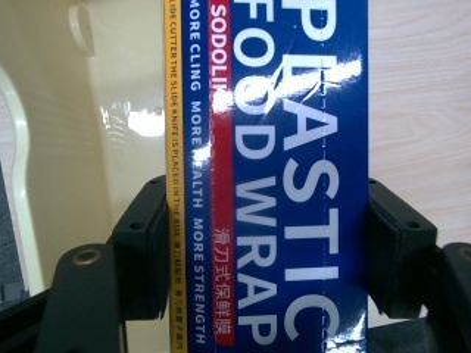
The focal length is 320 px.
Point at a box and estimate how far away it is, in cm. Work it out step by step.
Pixel: (267, 56)
Edges: (168, 176), (367, 176)
Apparent size = 367 − 168 = 199 px
True size ≈ 5.1 cm
Depth = focal length × true size ÷ apparent size = 320 × 5.1 ÷ 199 = 8.2 cm
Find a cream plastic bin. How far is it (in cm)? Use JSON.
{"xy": [69, 53], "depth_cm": 31.4}
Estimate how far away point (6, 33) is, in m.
0.22
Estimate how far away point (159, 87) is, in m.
0.36
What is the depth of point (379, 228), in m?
0.08
